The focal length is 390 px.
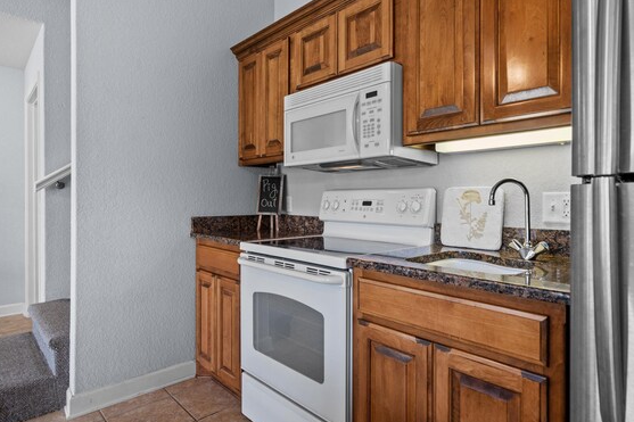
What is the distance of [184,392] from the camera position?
7.45 feet

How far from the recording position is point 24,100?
148 inches

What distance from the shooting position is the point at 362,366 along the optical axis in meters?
1.42

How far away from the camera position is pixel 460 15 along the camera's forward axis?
1.45 meters

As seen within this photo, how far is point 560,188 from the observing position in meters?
1.47

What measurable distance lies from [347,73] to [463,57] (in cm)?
60

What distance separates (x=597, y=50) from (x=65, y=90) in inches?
129

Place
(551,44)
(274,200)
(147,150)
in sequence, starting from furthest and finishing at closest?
1. (274,200)
2. (147,150)
3. (551,44)

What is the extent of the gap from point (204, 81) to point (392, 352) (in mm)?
2020

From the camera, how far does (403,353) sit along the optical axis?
1294 millimetres

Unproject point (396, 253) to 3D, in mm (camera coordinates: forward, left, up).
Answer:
(1560, -318, -167)

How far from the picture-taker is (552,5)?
48.1 inches

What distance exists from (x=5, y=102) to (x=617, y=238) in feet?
15.5

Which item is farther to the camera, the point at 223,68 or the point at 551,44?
the point at 223,68

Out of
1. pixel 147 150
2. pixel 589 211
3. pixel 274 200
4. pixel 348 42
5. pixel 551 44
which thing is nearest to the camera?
pixel 589 211

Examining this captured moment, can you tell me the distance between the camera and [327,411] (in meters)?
1.54

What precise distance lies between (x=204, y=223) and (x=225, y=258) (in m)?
0.47

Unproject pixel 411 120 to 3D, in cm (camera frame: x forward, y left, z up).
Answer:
(165, -40, 39)

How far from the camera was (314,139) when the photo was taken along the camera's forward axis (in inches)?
79.3

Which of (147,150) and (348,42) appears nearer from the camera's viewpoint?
(348,42)

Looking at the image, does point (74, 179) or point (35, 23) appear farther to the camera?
point (35, 23)

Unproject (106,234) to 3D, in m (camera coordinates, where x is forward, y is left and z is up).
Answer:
(2.16, 1.15, -0.13)

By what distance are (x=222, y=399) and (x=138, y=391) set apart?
491mm
